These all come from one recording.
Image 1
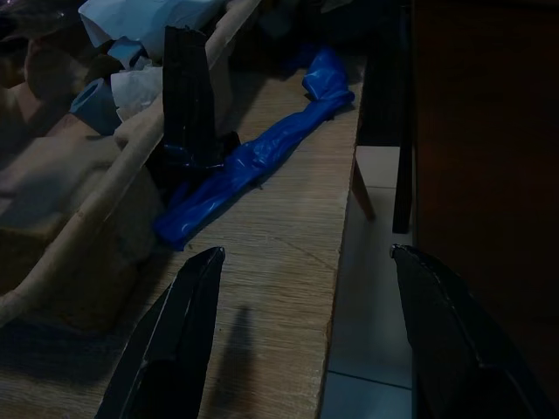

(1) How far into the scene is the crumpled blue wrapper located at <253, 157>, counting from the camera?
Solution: 15.5 cm
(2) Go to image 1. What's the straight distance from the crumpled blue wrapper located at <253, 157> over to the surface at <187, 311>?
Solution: 9.1 cm
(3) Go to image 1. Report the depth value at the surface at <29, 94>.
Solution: 22.4 cm
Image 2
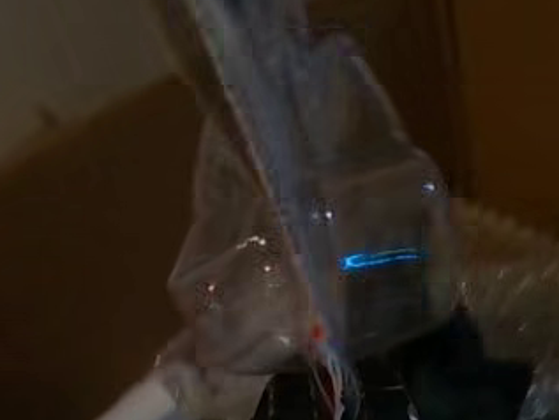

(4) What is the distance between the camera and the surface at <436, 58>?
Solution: 41.6 cm
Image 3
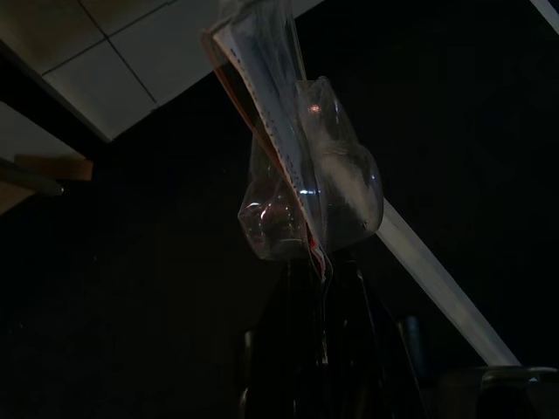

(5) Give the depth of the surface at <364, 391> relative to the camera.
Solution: 6.2 cm
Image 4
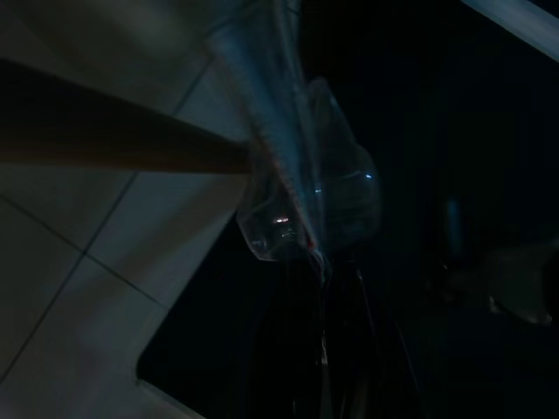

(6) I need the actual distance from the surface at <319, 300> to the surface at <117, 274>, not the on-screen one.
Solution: 64.9 cm
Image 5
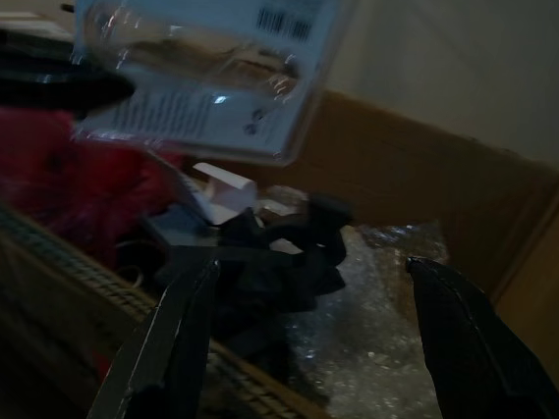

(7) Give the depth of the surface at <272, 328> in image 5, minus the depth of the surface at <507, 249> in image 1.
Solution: 6.5 cm
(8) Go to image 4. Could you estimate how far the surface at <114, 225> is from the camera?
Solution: 63.7 cm
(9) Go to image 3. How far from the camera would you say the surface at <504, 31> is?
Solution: 84.6 cm
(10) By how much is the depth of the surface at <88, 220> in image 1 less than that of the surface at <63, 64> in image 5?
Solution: 6.1 cm
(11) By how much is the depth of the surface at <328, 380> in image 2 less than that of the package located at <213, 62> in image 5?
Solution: 10.2 cm
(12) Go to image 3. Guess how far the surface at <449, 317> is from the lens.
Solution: 67.6 cm
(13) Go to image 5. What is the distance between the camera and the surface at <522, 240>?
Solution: 31.8 cm
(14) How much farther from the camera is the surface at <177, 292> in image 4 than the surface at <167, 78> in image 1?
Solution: 50.3 cm
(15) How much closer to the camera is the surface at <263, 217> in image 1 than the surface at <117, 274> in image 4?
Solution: 49.5 cm
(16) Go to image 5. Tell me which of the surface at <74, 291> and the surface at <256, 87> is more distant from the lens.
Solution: the surface at <256, 87>
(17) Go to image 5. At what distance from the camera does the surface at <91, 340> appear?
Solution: 16.7 cm
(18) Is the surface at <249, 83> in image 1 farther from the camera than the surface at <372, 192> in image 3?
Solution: yes
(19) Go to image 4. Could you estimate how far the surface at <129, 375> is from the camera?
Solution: 64.6 cm
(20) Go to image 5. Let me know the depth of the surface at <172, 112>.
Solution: 19.7 cm
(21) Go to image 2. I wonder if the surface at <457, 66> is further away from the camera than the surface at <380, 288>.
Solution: yes
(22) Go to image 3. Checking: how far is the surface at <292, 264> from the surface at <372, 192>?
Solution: 3.5 cm
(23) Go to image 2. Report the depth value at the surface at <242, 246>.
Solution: 11.8 cm
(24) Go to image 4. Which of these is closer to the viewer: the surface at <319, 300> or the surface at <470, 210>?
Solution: the surface at <319, 300>
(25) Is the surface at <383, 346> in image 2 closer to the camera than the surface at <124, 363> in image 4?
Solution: yes
